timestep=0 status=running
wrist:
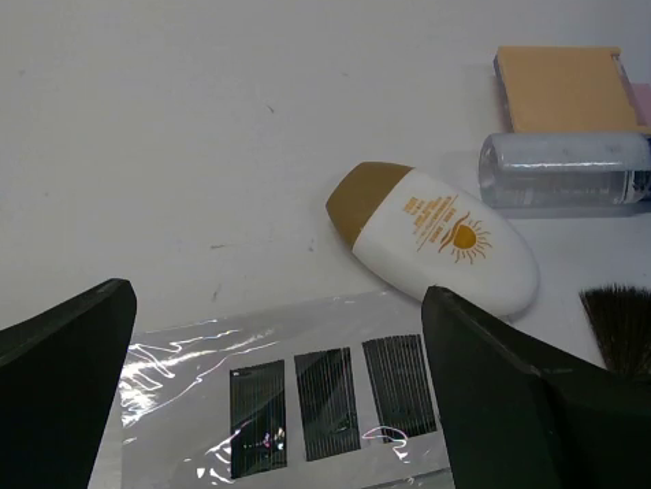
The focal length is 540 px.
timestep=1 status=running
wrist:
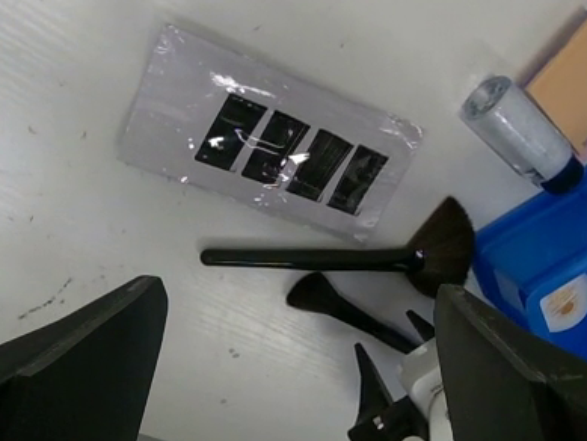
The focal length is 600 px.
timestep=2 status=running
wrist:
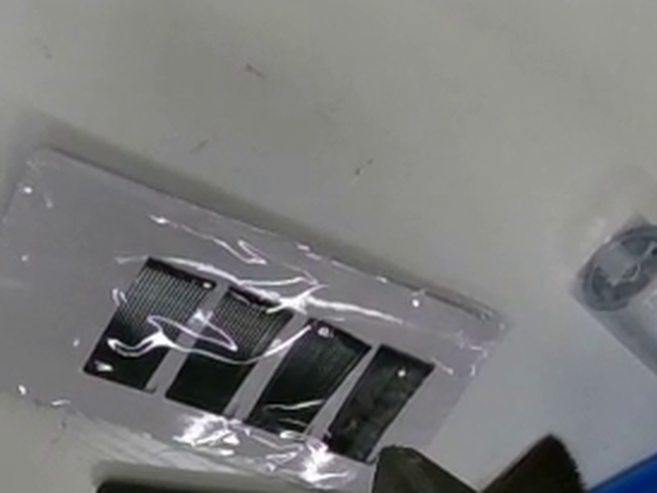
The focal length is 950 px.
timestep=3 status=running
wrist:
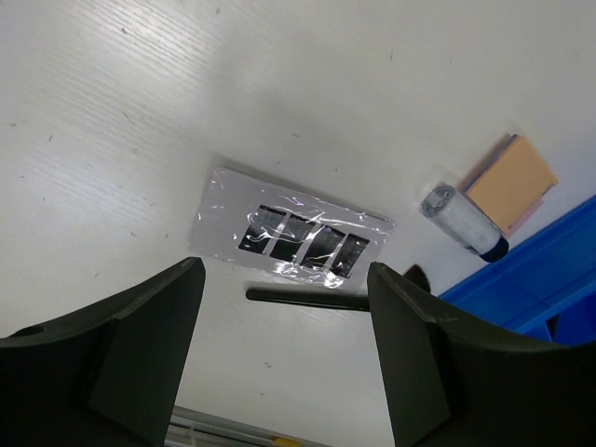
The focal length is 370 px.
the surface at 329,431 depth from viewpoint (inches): 17.2
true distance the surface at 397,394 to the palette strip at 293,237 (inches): 8.8
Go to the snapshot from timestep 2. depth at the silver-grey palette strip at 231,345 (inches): 12.1
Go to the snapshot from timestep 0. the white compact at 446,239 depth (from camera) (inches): 9.2
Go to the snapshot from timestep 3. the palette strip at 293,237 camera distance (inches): 12.8
